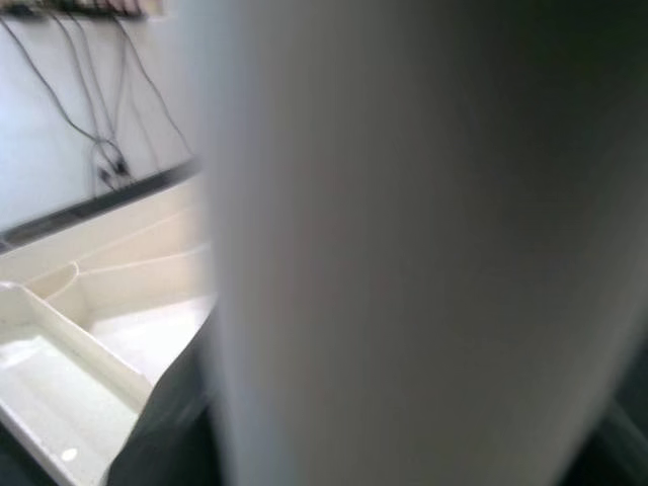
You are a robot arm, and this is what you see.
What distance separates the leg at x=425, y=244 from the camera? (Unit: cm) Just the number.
5.2
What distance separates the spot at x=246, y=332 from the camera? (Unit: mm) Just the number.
65
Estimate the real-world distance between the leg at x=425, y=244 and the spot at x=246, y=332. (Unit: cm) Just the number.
3.2
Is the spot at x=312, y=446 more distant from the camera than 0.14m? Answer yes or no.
no
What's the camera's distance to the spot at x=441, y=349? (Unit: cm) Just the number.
5.8
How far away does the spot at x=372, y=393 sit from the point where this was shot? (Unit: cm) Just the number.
6.3
